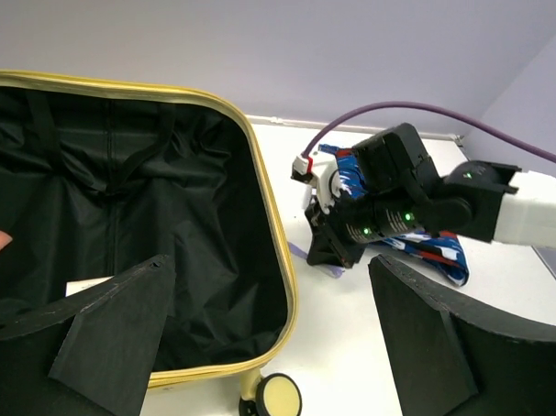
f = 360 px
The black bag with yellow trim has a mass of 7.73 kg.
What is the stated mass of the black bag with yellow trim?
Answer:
7.73 kg
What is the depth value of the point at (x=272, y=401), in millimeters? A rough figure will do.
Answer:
about 366 millimetres
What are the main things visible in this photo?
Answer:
An open black bag with yellow trim, a robotic arm, patterned fabric, a white surface and dark gripper fingers
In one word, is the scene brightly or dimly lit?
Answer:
Brightly
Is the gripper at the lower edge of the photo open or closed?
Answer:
It is open
